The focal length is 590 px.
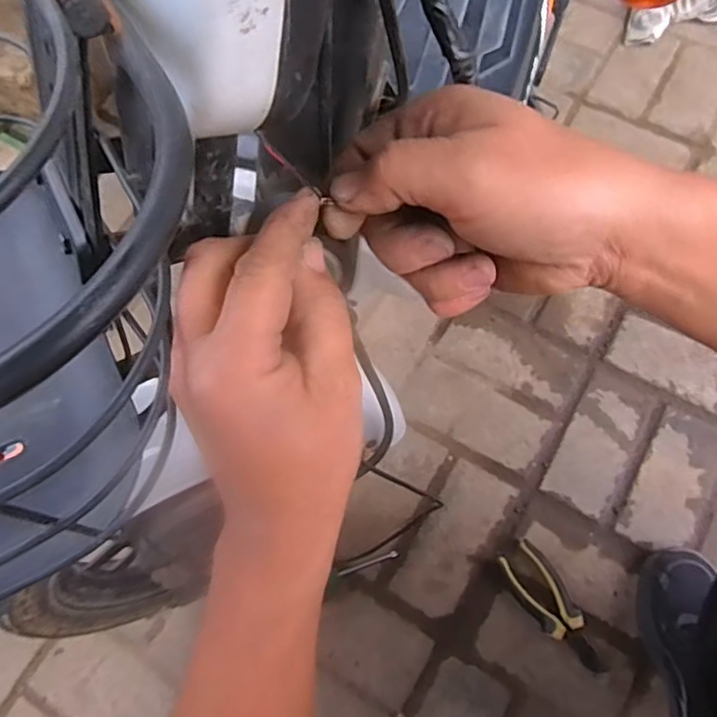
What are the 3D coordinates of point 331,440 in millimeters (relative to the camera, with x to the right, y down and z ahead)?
(-10, 31, 220)

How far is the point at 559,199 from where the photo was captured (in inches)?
7.65

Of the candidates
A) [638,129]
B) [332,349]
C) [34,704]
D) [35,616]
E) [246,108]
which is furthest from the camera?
[638,129]

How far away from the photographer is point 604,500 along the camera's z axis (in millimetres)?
703

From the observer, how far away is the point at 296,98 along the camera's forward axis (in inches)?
7.62

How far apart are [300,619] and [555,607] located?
20.92 inches

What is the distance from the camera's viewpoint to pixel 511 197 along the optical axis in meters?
0.195

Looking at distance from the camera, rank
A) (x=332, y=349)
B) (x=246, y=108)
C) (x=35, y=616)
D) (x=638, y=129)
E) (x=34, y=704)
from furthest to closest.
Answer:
(x=638, y=129) → (x=34, y=704) → (x=35, y=616) → (x=332, y=349) → (x=246, y=108)

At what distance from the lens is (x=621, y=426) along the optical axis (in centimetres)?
73.3

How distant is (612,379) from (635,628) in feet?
0.986

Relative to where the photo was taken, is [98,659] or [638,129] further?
[638,129]

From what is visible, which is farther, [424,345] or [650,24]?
[650,24]

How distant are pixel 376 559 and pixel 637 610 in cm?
30.5

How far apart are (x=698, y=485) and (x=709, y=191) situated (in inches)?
23.86

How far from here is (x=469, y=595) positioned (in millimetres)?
679

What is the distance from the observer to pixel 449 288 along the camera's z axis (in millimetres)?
232

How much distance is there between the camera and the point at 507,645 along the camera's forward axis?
2.163 ft

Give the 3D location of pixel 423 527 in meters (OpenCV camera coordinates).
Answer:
(0.081, 0.206, 0.710)

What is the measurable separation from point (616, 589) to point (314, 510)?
0.589 metres

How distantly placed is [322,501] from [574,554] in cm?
56.6

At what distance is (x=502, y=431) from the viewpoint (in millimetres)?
743

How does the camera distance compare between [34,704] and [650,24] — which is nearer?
[34,704]

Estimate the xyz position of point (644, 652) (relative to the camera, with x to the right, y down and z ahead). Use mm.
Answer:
(323, 332, 646)
